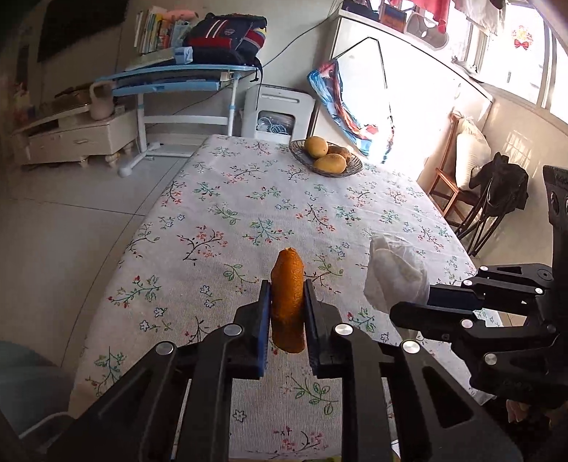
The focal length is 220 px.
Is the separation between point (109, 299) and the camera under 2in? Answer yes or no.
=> No
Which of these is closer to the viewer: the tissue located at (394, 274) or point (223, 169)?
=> The tissue located at (394, 274), I think.
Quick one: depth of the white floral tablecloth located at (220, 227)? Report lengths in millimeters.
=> About 245mm from the camera.
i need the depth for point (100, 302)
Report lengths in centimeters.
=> The camera is 14.2cm from point (100, 302).
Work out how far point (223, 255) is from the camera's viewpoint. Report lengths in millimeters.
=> 217mm, roughly.
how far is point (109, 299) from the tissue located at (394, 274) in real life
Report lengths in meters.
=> The distance is about 0.227m.
